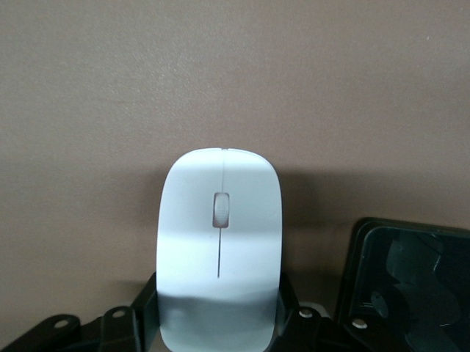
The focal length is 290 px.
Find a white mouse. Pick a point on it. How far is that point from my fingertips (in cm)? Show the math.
Where the fingertips would meet: at (219, 286), depth ≈ 16.4 cm
White mouse: at (219, 240), depth ≈ 12.9 cm
Forward = object depth − fingertip depth = 12.9 − 16.4 = -3.5 cm
Right of the fingertips ≈ 0.2 cm
Down from the fingertips ≈ -3.4 cm
Distance = √(forward² + right² + down²) = √((-3.5)² + 0.2² + (-3.4)²) = 4.9 cm
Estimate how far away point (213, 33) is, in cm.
13.5
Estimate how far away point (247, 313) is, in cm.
13.3
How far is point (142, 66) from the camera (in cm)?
13.6
